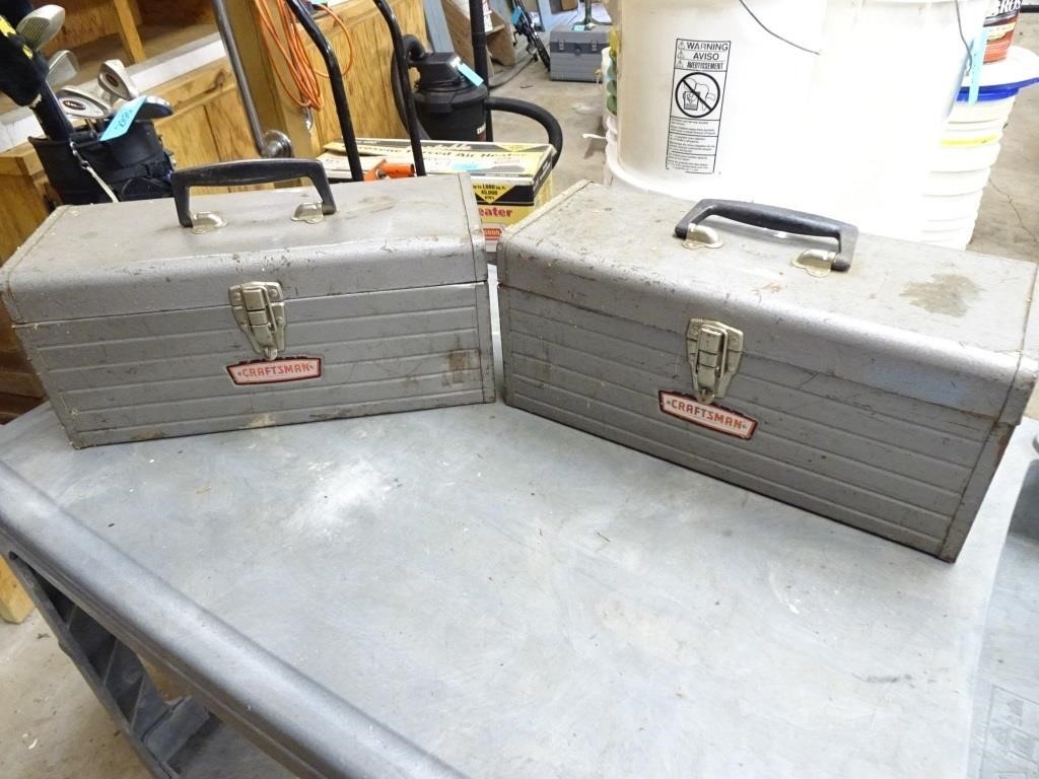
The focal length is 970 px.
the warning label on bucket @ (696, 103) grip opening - 57 millimetres
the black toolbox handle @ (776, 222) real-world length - 139 millimetres
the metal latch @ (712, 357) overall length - 64 millimetres
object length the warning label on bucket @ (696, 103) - 145 millimetres
